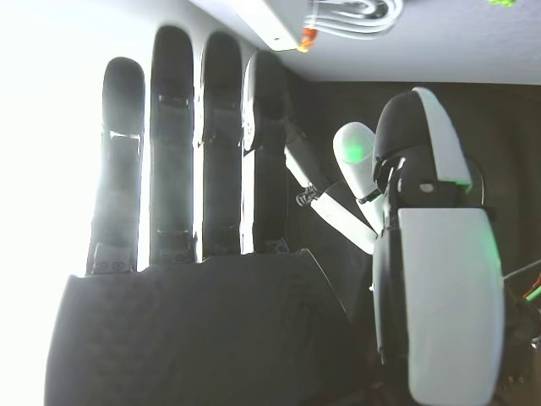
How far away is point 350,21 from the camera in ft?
1.089

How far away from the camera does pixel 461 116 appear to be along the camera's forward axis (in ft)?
2.199

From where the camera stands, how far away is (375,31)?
336mm

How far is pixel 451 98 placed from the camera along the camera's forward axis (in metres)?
0.662
